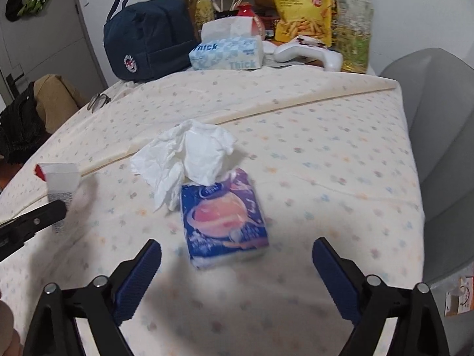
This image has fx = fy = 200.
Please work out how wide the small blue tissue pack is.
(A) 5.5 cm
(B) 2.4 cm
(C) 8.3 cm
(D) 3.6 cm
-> (A) 5.5 cm
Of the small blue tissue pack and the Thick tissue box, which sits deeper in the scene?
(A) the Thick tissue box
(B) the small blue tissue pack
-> (A) the Thick tissue box
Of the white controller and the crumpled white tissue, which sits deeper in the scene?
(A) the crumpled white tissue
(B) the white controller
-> (B) the white controller
